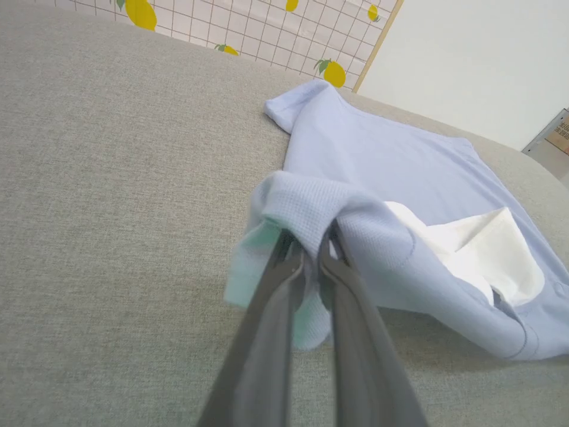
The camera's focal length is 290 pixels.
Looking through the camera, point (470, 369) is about 21.6 cm away.
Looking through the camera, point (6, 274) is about 15.8 cm away.
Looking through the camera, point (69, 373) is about 14.6 cm away.
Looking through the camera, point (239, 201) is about 23.0 cm away.
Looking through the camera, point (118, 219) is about 19.3 cm away.
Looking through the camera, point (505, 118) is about 126.3 cm away.
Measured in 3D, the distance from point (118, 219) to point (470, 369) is 28.1 cm.
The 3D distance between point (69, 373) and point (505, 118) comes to 168.9 cm.
